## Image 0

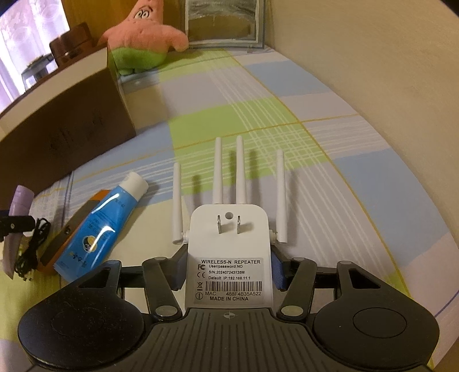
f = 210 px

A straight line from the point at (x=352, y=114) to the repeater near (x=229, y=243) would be 0.298 m long.
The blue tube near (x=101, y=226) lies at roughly 0.190 m from the camera.
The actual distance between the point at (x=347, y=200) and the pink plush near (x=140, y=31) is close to 0.505 m.
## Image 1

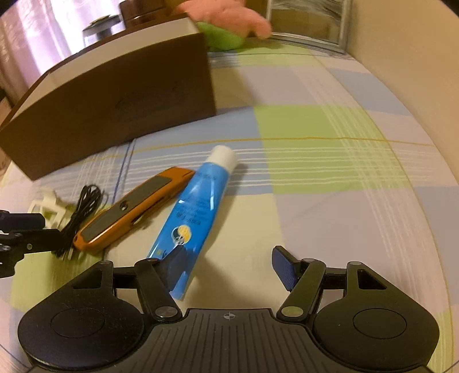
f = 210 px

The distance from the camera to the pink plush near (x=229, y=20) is 0.330 m.
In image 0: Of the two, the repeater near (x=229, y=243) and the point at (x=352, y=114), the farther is the point at (x=352, y=114).
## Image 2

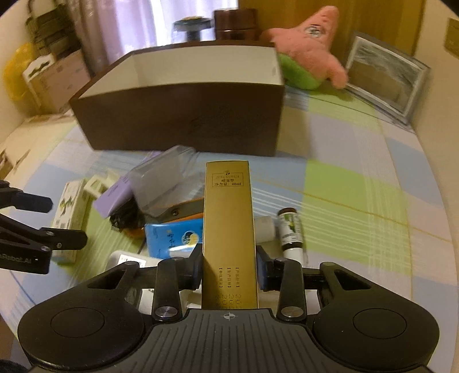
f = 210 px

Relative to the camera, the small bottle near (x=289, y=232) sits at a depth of 0.217 m.
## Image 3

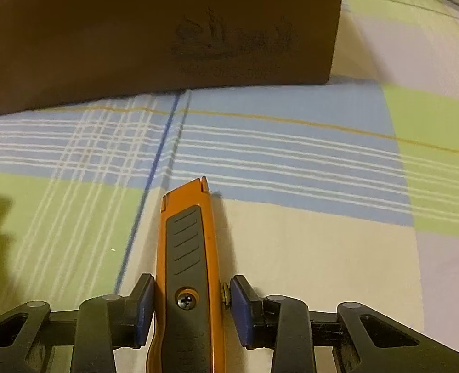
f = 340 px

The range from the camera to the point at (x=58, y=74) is 0.248 m.
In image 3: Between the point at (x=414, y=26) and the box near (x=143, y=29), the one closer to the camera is the box near (x=143, y=29).
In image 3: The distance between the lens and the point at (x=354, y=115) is 0.253 m.
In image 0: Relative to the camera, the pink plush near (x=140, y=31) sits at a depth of 0.334 m.
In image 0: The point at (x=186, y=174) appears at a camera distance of 0.238 m.
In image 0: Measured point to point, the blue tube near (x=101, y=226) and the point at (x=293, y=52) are 0.488 m apart.
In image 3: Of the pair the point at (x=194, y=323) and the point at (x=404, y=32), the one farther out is the point at (x=404, y=32).
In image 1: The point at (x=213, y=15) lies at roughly 0.319 m from the camera.
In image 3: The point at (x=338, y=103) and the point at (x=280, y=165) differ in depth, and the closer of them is the point at (x=280, y=165).
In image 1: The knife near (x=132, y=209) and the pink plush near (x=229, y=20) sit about 0.415 m from each other.
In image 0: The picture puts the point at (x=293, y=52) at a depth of 0.381 m.
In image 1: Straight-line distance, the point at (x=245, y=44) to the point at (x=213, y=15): 0.127 m.
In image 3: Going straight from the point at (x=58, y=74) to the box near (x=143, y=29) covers 0.085 m.
